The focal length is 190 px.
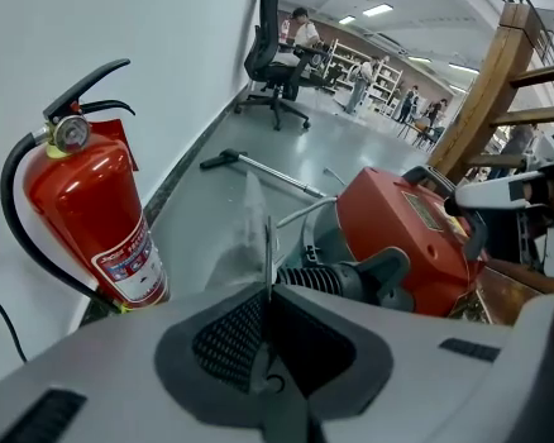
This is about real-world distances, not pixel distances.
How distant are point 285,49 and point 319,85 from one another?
0.570 m

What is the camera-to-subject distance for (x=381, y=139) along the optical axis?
7.611ft

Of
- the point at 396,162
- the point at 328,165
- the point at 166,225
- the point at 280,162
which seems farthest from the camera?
the point at 396,162

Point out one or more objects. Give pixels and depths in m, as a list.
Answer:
- fire extinguisher (96, 215): 0.164 m

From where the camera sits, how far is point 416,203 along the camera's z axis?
20.7 centimetres

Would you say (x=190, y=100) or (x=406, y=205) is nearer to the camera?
(x=406, y=205)

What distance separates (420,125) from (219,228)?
17.969ft

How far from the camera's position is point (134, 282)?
264 mm

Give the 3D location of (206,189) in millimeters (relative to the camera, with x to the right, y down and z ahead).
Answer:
(-278, -124, 717)

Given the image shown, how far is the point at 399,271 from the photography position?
0.441ft

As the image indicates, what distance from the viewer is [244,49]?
1.155 metres

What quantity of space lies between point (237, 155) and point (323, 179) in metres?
0.511

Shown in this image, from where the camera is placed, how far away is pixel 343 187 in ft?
3.471

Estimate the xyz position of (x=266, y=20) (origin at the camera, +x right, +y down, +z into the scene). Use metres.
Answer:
(-0.053, -1.314, 0.854)

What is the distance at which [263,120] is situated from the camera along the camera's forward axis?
55.38 inches

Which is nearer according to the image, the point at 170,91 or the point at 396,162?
the point at 170,91

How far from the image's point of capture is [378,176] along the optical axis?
0.213 meters

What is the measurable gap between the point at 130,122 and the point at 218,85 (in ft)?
2.516
